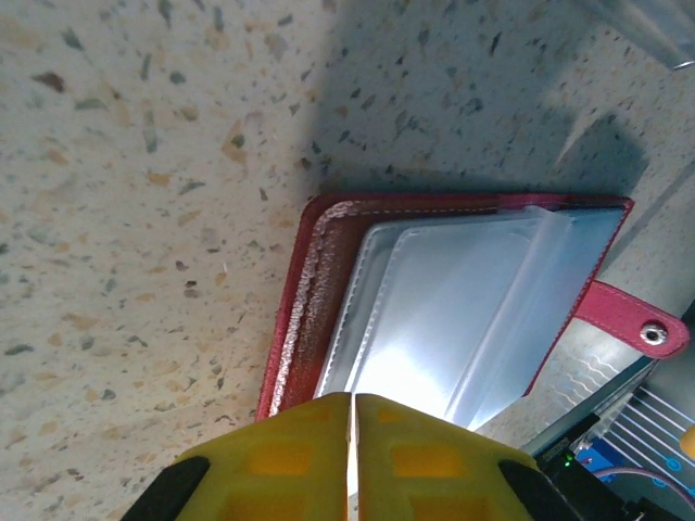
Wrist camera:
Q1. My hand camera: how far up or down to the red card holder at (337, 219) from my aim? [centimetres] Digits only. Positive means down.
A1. -4

